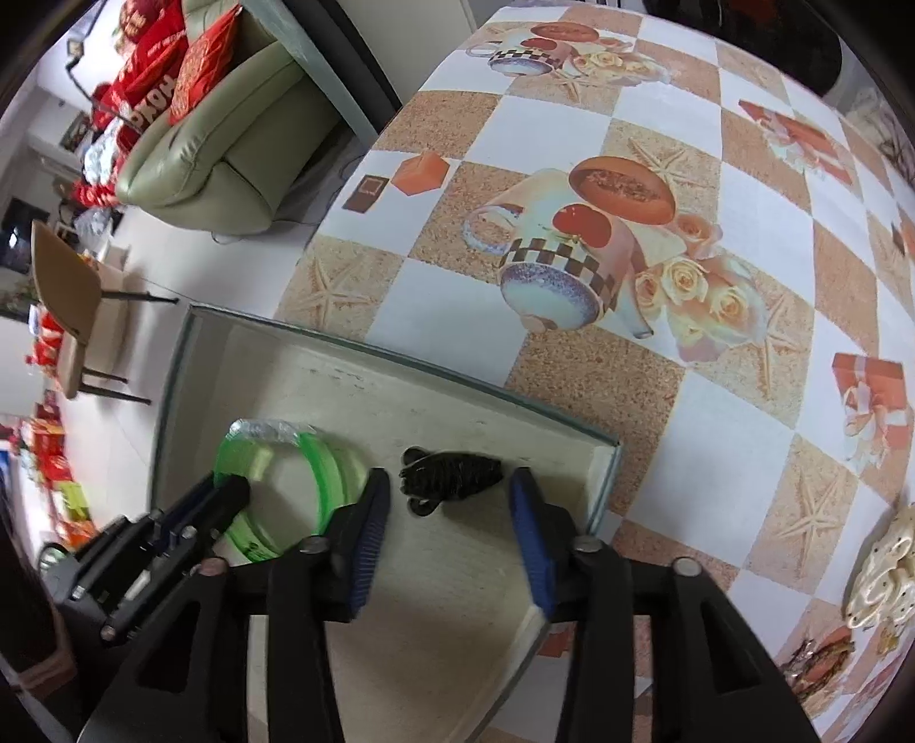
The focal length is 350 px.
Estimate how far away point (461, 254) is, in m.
0.153
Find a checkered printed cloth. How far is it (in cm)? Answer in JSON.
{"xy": [715, 240], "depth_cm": 11.8}
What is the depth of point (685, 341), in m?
0.120
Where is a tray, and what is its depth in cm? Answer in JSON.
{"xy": [401, 389], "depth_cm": 14.8}
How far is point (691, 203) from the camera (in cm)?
12.3
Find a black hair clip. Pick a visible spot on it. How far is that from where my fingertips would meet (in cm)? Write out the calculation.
Where the fingertips would meet: at (451, 487), depth ≈ 12.9 cm
Black hair clip: at (452, 475), depth ≈ 11.9 cm
Ahead = object depth − fingertip depth = 11.9 − 12.9 = -1.0 cm
Right of the fingertips ≈ 0.0 cm
Down from the fingertips ≈ -0.7 cm
Total distance = √(ahead² + right² + down²) = √((-1.0)² + 0.0² + (-0.7)²) = 1.2 cm
